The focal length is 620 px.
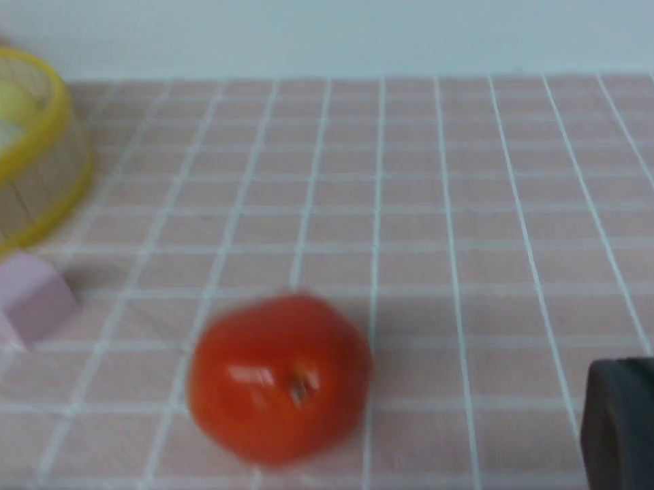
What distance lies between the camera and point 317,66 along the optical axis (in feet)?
1.846

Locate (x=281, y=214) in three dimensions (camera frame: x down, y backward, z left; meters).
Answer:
(-0.021, -0.429, 0.031)

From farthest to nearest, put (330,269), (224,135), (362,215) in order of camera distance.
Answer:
1. (224,135)
2. (362,215)
3. (330,269)

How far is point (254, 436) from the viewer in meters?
0.237

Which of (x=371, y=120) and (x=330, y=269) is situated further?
(x=371, y=120)

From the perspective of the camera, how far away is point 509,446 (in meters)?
0.280

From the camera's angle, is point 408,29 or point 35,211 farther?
point 408,29

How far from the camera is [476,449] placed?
0.922ft

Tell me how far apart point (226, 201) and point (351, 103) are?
0.159 meters

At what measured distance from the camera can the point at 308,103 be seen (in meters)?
0.540

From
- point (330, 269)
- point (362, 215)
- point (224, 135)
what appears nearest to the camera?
point (330, 269)

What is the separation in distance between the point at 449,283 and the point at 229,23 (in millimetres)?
317

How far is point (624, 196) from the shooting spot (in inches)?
16.42

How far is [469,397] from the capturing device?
30.3 centimetres

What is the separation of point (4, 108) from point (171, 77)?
0.164m

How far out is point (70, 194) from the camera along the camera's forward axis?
1.413 feet

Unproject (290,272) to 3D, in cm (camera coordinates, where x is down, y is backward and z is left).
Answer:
(1.7, -38.4, 2.2)

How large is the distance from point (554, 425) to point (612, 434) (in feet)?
0.725

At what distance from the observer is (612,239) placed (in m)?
0.385

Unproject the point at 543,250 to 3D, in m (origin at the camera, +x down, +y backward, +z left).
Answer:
(0.003, -0.382, -0.137)

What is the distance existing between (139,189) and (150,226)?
46 mm

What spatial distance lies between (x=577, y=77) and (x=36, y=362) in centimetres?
47.9

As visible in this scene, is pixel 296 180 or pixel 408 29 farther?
pixel 408 29
